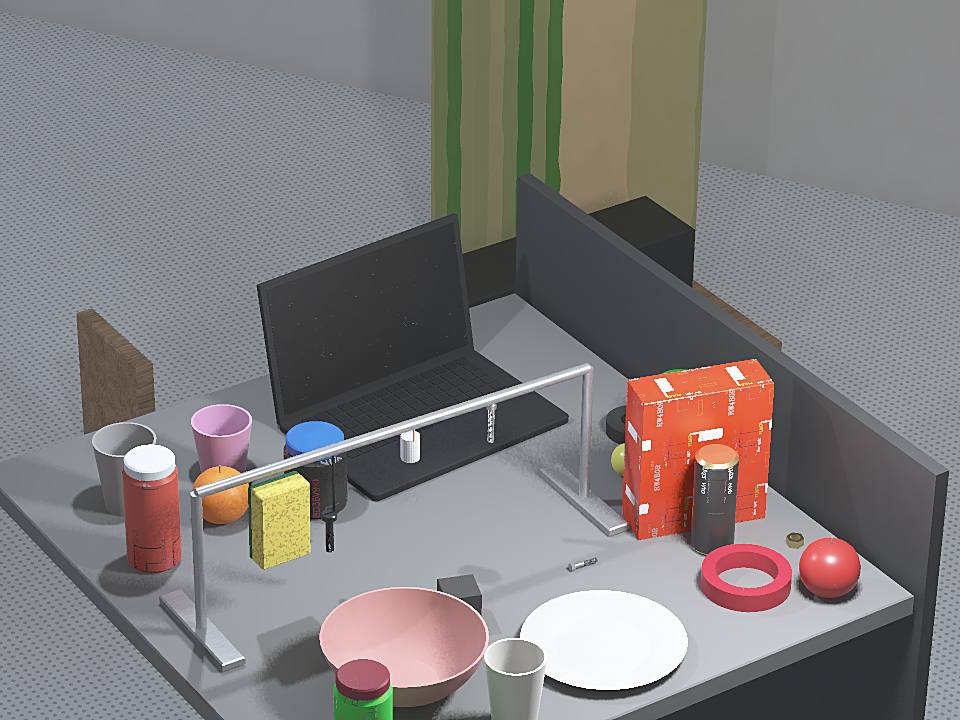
I'd like the distance from the camera to the sponge seen at column 279, row 520. (Unit: feet) Leave out the unit. Answer: 12.6
I'd like the distance from the camera to the box seen at column 686, row 427. (Unit: feet) Leave out the unit. Answer: 13.1
I'd like the distance from the camera to the bowl seen at column 409, row 640. (Unit: feet) Leave out the unit. Answer: 12.6
I'd like the distance from the camera to the nut seen at column 795, row 540. (Unit: feet) Leave out the unit. Answer: 13.3
